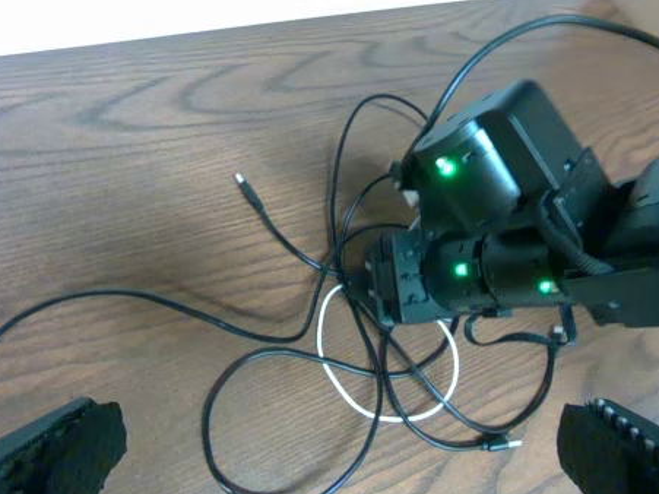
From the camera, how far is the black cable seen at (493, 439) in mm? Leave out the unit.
408

